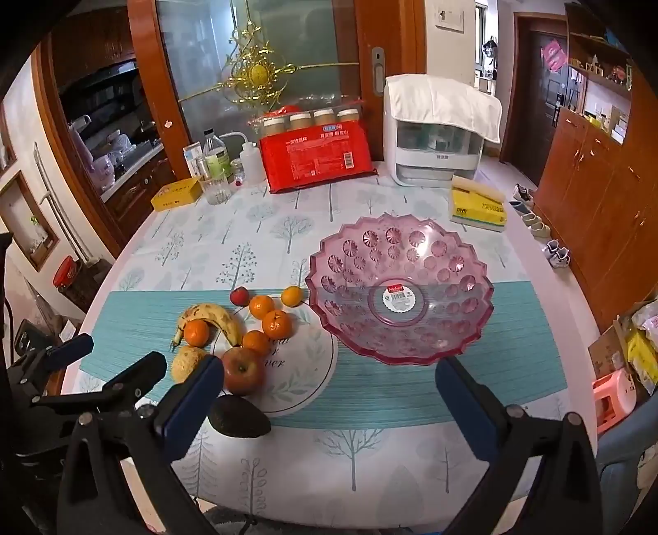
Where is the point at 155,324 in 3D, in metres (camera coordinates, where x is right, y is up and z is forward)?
(-0.346, -0.081, 0.406)

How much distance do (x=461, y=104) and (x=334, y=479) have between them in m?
0.734

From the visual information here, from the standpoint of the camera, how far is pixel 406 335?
0.346m

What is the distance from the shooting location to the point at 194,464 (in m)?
0.248

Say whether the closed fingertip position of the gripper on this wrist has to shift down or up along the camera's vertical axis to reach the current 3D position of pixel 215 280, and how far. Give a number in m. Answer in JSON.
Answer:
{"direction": "up", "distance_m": 0.043}

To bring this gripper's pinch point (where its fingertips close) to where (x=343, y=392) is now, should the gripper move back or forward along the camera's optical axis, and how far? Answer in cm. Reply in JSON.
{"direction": "forward", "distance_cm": 18.5}

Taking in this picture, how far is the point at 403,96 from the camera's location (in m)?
0.417

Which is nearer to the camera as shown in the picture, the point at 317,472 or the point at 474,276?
the point at 317,472

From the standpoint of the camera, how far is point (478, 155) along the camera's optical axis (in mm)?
508

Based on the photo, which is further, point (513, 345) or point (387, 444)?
point (513, 345)

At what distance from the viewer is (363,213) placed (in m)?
0.551

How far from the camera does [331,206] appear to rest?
577mm

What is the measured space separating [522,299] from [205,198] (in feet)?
2.863

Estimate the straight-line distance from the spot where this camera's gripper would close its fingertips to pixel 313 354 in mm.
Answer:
235

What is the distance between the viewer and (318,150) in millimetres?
578

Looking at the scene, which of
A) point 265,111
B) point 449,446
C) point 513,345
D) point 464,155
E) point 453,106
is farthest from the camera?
point 265,111

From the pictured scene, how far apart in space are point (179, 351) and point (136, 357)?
0.183 m

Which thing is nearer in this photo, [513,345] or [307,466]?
[307,466]

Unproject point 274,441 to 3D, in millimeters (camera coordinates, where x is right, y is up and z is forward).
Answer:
(-72, -206, 275)

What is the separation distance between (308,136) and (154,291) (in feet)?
1.711

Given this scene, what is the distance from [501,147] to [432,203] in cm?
304.1

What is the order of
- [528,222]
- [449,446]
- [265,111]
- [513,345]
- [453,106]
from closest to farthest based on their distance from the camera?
[449,446], [513,345], [453,106], [265,111], [528,222]

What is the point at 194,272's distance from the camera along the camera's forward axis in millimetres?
483

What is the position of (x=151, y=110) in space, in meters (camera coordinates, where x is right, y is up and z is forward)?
(-0.638, 0.617, 0.559)

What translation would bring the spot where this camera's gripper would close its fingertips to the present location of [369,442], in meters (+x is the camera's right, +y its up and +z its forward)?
(0.049, -0.163, 0.138)

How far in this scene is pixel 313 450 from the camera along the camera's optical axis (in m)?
0.266

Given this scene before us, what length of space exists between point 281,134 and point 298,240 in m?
0.289
